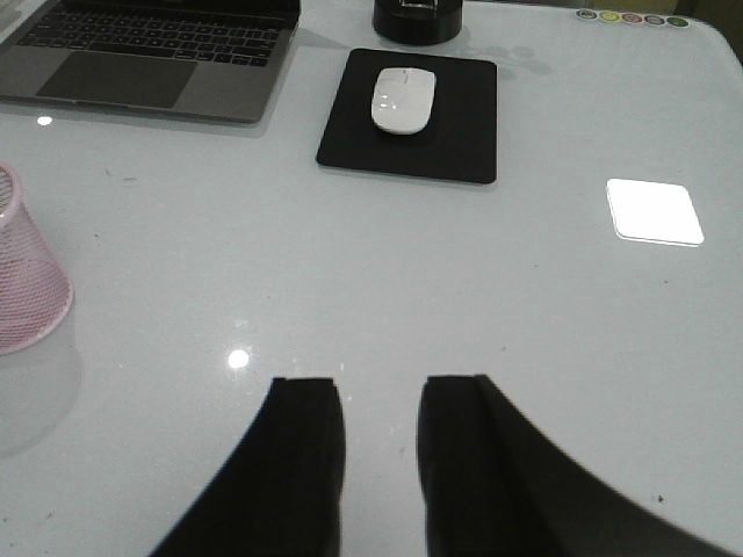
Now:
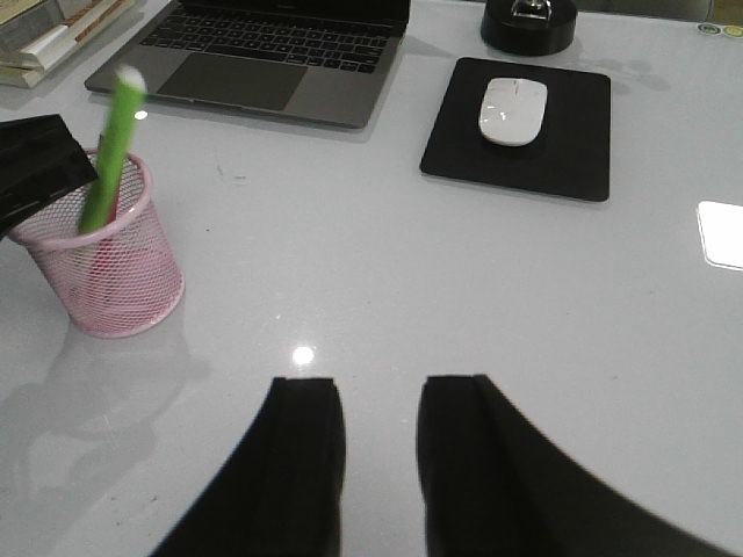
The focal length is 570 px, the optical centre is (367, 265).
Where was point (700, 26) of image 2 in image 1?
[578, 12]
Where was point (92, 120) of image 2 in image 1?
out of view
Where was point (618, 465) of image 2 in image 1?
hidden
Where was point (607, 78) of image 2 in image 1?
[494, 64]
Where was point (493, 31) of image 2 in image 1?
[384, 22]
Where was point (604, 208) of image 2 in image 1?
[492, 189]
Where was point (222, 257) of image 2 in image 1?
[113, 262]
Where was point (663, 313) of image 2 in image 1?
[546, 285]
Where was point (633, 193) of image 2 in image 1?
[518, 173]
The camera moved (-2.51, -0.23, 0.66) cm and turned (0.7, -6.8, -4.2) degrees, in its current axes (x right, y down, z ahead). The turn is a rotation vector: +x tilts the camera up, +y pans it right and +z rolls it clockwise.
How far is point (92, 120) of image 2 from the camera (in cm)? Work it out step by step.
In image 1: out of view, so can't triangulate
Depth by eye: about 57.7 cm
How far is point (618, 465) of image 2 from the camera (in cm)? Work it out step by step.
In image 1: hidden, so can't triangulate
Depth by eye: about 33.8 cm
